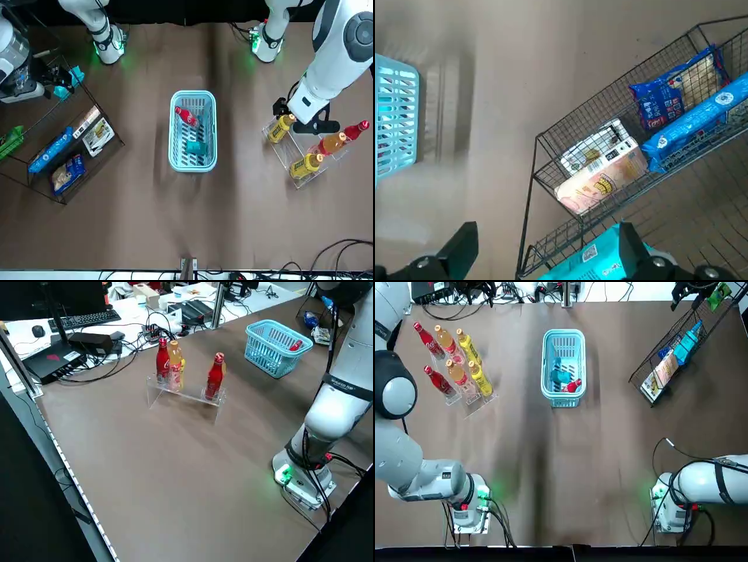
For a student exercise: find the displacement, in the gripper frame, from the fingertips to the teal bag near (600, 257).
Right 0.041 metres, down 0.054 metres and forward 0.048 metres
